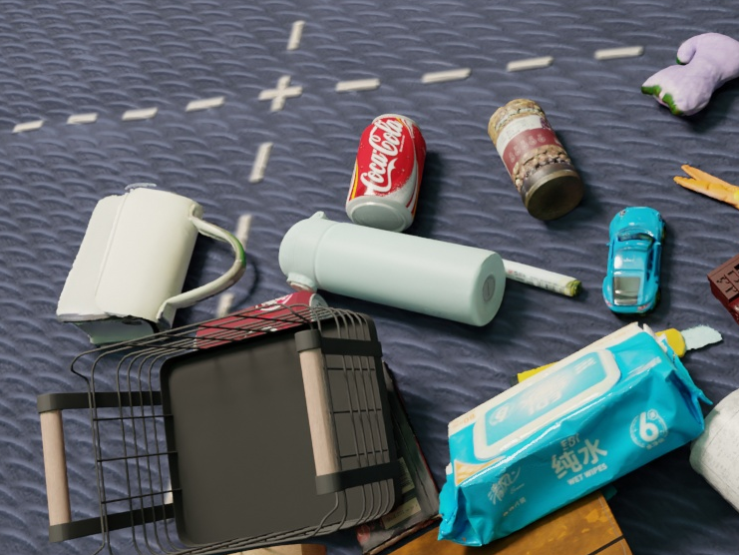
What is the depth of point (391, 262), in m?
0.781
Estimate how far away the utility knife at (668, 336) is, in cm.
73.3
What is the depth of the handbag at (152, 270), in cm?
89.2
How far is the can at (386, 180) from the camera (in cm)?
87.1
